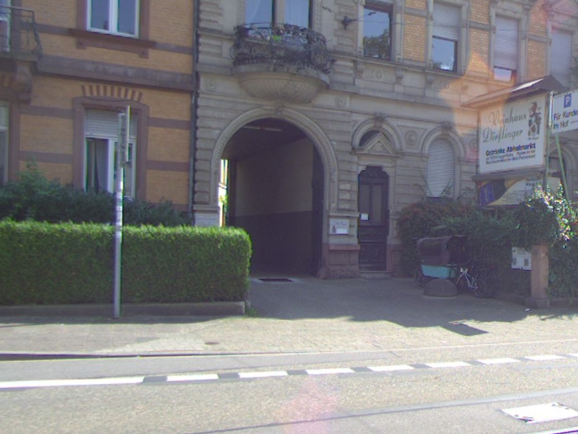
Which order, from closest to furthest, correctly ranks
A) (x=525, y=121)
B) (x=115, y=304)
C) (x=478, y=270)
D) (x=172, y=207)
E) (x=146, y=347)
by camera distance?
(x=146, y=347) → (x=115, y=304) → (x=525, y=121) → (x=478, y=270) → (x=172, y=207)

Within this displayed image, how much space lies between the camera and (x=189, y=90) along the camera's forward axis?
16.6m

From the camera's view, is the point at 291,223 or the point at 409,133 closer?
the point at 409,133

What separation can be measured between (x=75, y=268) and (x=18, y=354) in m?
2.66

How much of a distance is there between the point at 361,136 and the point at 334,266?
4.84 meters

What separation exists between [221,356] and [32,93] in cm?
980

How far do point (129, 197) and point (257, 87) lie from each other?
3.90 metres

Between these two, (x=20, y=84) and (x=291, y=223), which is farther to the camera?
(x=291, y=223)

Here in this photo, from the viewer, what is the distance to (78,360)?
7.94 metres

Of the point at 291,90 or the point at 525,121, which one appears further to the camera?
the point at 291,90

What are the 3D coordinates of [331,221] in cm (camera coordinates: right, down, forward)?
(116, 11, 1762)

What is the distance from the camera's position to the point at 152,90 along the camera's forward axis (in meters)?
16.5

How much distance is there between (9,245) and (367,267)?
9.80 metres

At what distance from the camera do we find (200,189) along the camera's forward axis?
16666 mm

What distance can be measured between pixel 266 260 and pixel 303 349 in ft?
51.7

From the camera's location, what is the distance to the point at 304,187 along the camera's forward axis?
20377mm

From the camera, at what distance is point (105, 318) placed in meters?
10.6

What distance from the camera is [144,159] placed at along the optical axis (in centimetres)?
1643

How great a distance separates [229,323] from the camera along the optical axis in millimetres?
10479

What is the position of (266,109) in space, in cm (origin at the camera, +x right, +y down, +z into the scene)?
(-51, -261, 1724)

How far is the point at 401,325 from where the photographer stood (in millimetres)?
10356

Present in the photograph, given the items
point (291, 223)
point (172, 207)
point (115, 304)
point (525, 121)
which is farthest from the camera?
point (291, 223)

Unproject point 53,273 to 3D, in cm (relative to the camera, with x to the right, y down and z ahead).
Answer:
(-337, 81, 1050)
